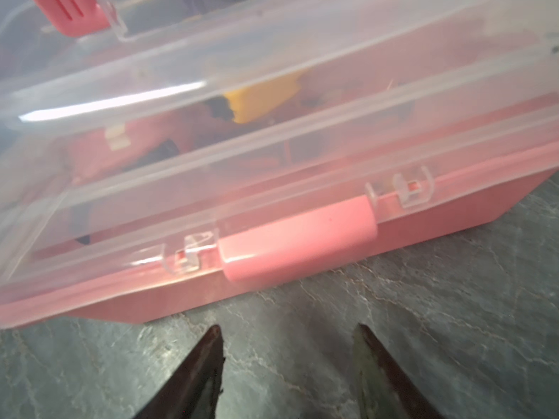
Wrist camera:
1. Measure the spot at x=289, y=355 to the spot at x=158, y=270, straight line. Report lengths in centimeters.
8.4 centimeters
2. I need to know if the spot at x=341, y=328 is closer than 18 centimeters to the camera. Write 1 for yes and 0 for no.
1
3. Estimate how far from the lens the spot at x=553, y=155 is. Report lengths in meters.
0.075 meters
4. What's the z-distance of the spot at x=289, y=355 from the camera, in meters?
0.129 meters
